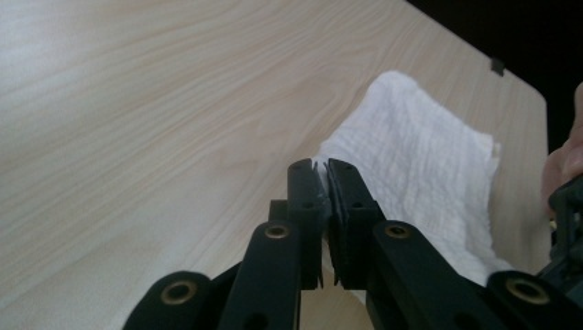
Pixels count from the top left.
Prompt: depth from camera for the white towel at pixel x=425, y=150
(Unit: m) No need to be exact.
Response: around 0.27 metres

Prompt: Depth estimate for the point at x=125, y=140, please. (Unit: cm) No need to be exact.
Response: around 18 centimetres

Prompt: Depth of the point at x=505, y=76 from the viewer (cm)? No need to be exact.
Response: around 44 centimetres

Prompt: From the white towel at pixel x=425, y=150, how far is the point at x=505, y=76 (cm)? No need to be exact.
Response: around 29 centimetres

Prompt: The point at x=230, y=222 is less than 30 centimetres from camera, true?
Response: yes

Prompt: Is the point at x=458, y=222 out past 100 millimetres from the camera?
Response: yes

